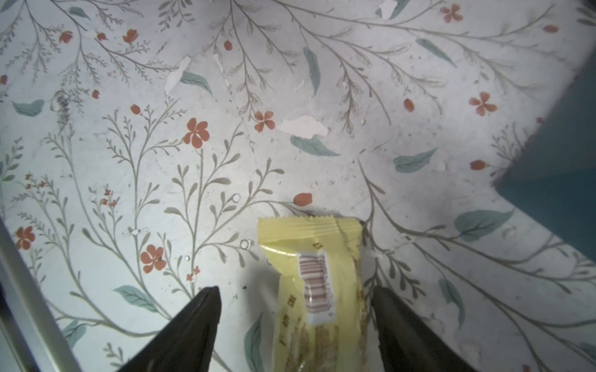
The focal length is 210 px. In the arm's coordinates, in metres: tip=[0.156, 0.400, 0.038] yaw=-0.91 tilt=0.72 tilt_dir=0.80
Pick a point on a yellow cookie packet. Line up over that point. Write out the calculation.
Yellow cookie packet: at (311, 247)
Going straight down, the gripper lands at: (296, 300)
Error right in the picture ≈ 0.007 m
Error up in the picture ≈ 0.022 m
Picture right, in the arm's axes = (cos(yaw), sin(yaw)) = (cos(-0.91), sin(-0.91)) = (0.614, -0.790)
Picture up, in the arm's axes = (-sin(yaw), cos(yaw)) = (0.790, 0.614)
Move = error right × picture right + error up × picture up = 0.007 × (0.614, -0.790) + 0.022 × (0.790, 0.614) = (0.022, 0.008) m
New position = tip + move = (0.156, 0.400) + (0.022, 0.008) = (0.178, 0.408) m
Distance to move = √(0.022² + 0.008²) = 0.023 m
Lined up before the move (within 0.02 m)? 0.023 ≥ 0.02, so no
